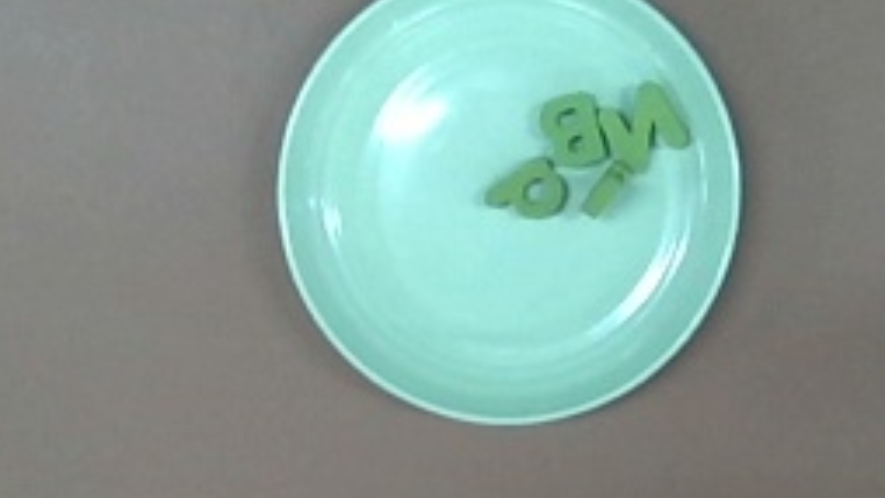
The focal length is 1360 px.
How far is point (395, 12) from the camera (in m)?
0.580
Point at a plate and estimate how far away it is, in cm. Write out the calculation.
Pixel: (503, 71)
Edges: (280, 191), (740, 191)
Apparent span = 740 − 280 = 460 px
True span ≈ 19.9 cm
Distance = focal length × true span / apparent span = 1360 × 19.9 / 460 = 58.8 cm
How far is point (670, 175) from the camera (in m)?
0.594
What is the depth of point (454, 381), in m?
0.608
